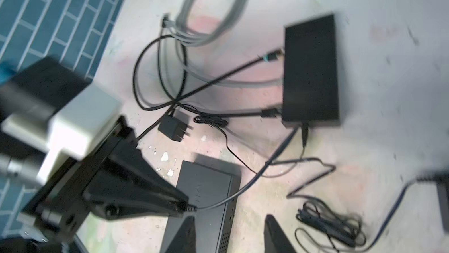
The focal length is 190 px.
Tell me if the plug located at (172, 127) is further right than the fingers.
nope
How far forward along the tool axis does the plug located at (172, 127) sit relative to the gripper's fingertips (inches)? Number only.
9.9
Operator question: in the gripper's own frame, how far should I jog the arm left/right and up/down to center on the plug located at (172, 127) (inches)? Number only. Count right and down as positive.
(-3.9, 3.7)
